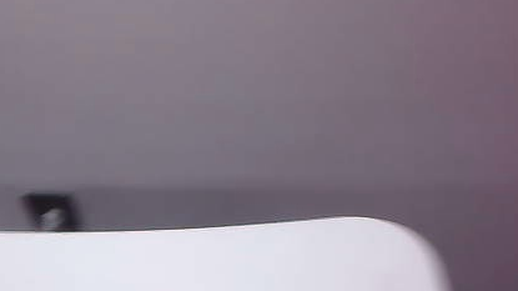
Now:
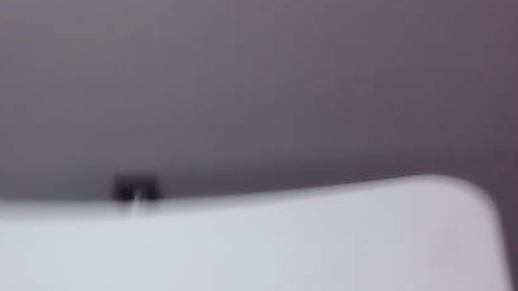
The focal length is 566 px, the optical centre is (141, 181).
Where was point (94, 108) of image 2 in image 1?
[5, 125]
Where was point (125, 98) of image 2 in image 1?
[40, 117]
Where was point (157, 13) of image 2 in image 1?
[79, 29]
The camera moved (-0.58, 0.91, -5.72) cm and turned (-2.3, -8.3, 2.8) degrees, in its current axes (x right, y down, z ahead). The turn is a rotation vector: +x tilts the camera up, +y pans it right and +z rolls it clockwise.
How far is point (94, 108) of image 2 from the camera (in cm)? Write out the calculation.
In image 1: (5, 125)
Lens distortion: small
With the camera's turn undone = (5, 125) rotated by (2.3, 8.3, -2.8) degrees = (86, 108)
Shift in x = 86 - 94 = -8 px, too small to triangulate
Depth by eye ≈ 94.1 cm
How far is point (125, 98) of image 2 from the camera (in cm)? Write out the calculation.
In image 1: (40, 117)
Lens distortion: small
With the camera's turn undone = (40, 117) rotated by (2.3, 8.3, -2.8) degrees = (119, 98)
Shift in x = 119 - 125 = -6 px, too small to triangulate
Depth by eye ≈ 90.5 cm
